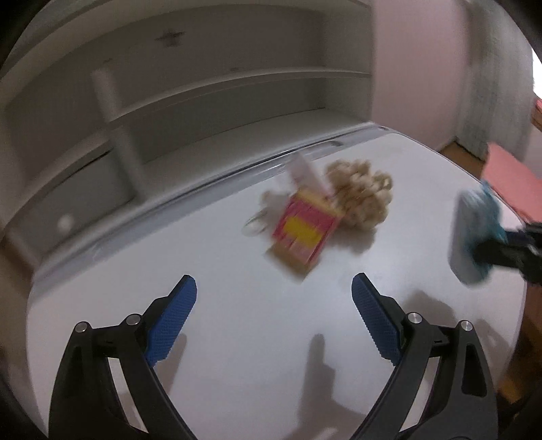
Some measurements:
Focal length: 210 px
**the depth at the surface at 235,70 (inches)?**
13.1 inches

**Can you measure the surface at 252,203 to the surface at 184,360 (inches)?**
6.8 inches

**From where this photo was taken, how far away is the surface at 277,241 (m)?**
0.175 meters

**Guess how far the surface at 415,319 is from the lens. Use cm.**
6.3 centimeters

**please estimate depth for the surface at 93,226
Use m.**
0.222 meters

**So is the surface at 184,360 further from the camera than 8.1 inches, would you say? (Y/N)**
N

